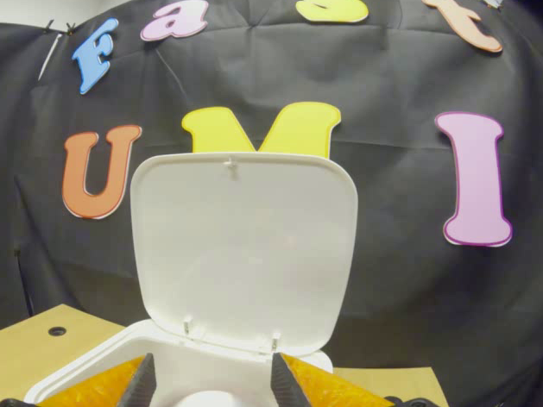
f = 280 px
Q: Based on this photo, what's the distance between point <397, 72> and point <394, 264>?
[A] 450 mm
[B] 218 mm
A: A
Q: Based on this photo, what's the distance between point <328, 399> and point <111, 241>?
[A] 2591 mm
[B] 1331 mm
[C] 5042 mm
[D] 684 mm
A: D
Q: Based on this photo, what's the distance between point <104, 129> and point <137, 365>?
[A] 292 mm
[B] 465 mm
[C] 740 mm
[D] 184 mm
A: C
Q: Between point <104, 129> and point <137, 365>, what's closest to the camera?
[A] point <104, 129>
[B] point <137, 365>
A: B
